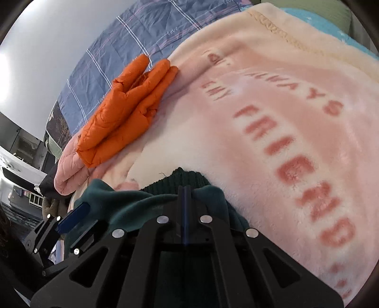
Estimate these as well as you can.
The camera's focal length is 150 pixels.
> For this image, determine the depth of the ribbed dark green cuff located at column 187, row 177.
14.6 cm
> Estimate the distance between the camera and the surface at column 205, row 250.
6.7 cm
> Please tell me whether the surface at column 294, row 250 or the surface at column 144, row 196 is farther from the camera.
the surface at column 144, row 196
